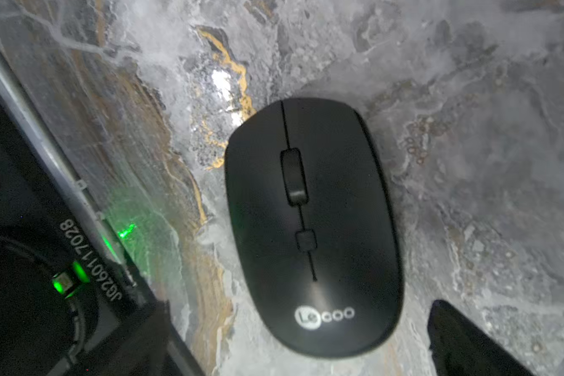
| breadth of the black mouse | 5.5 centimeters |
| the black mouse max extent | 8.5 centimeters |
